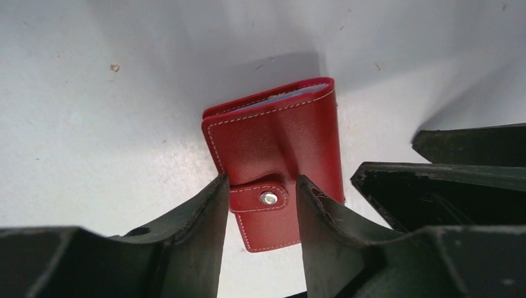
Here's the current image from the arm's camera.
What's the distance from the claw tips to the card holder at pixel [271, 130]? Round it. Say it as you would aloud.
three centimetres
